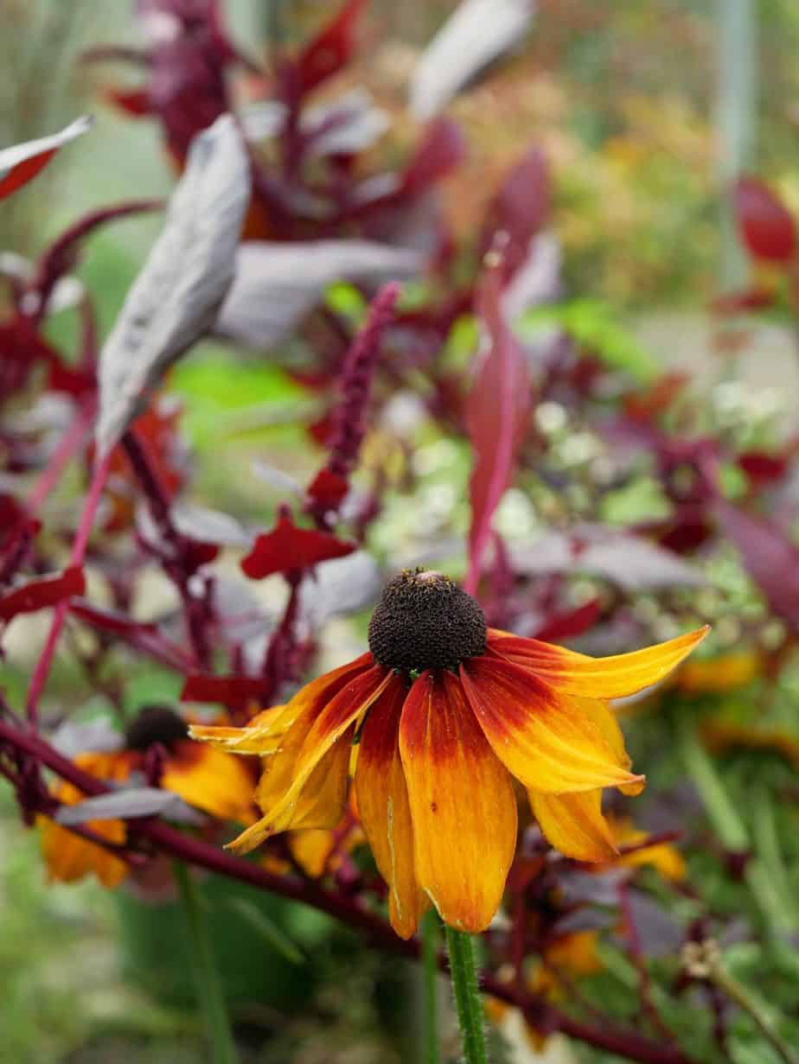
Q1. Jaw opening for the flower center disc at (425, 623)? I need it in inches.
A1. 0.8 in

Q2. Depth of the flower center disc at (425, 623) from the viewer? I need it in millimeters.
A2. 281 mm

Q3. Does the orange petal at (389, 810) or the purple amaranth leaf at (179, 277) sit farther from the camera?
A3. the purple amaranth leaf

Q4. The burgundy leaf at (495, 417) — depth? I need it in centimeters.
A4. 36.0 cm

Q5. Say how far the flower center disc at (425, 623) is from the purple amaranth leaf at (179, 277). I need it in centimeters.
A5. 10.6 cm

